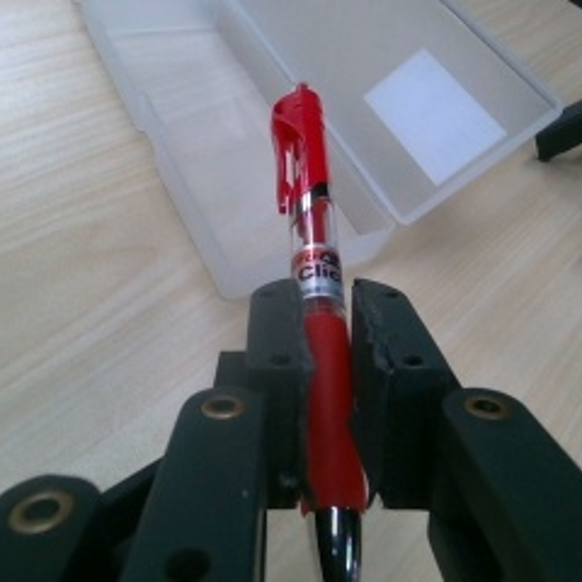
<question>How much is the width of the white label at (x=442, y=127)?</question>
<answer>Looks like 1.2in.</answer>
<question>Please report the distance between the lens and the pen at (x=335, y=500).</question>
<answer>Somewhere near 3.3in.</answer>
